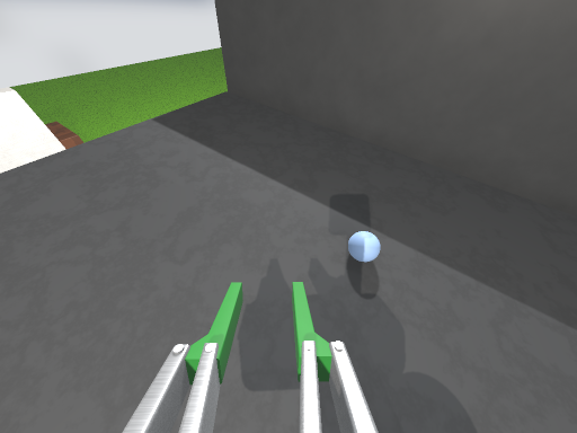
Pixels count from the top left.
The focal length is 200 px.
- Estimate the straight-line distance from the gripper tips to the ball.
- around 143 millimetres
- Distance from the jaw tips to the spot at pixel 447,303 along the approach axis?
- around 61 millimetres
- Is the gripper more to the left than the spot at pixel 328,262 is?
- yes
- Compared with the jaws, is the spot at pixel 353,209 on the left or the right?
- right
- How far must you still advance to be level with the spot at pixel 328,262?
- around 104 millimetres
